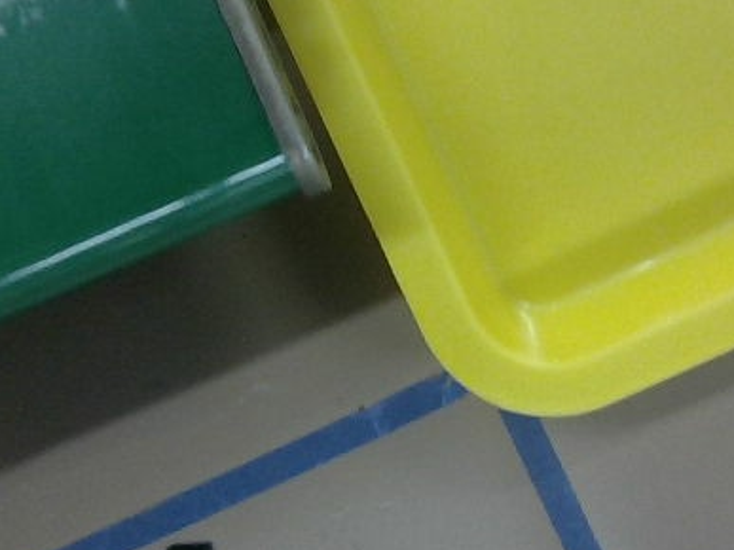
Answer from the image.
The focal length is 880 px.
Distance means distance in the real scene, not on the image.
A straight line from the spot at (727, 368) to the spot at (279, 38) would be fifteen centimetres long.
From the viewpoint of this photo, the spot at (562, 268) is twenty-five centimetres away.
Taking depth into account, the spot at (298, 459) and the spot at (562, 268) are nine centimetres apart.
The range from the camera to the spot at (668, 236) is twenty-four centimetres.
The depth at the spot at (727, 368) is twenty-five centimetres.
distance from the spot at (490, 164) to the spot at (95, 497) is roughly fifteen centimetres
